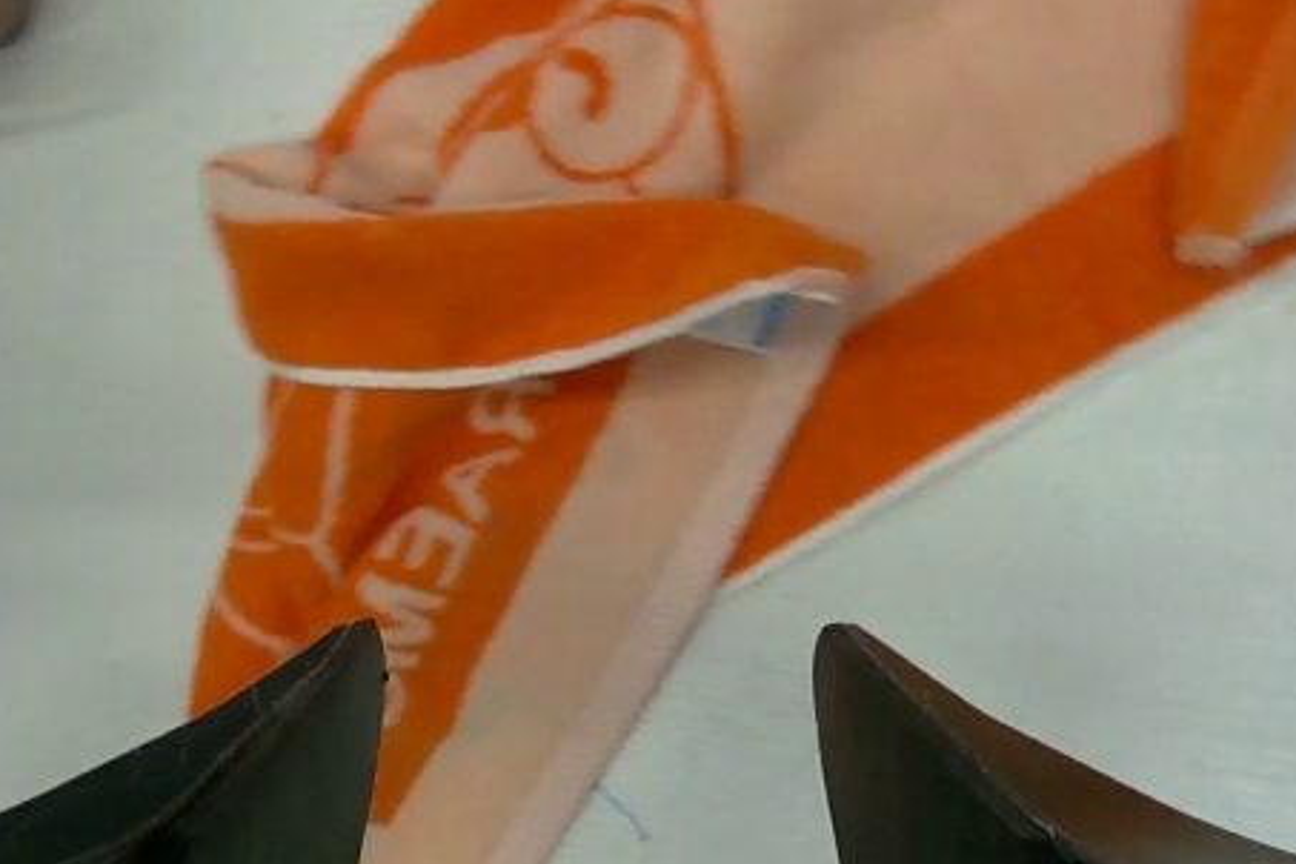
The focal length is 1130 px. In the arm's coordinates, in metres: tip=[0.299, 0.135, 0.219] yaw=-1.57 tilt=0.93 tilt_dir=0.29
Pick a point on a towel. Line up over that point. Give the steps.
Towel: pixel (816, 127)
Where the gripper would land: (852, 572)
Error right in the image ≈ -0.009 m
Error up in the image ≈ 0.134 m
Image right, in the arm's axes = (cos(yaw), sin(yaw)) = (cos(-1.57), sin(-1.57)) = (0.001, -1.000)
Image up, in the arm's axes = (-sin(yaw), cos(yaw)) = (1.000, 0.001)
Move = error right × image right + error up × image up = -0.009 × (0.001, -1.000) + 0.134 × (1.000, 0.001) = (0.134, 0.009) m
Goal = tip + move = (0.299, 0.135) + (0.134, 0.009) = (0.433, 0.144) m
Length of the move = √(0.134² + 0.009²) = 0.134 m
Lined up before moving (within 0.02 m)? 0.134 ≥ 0.02, so no
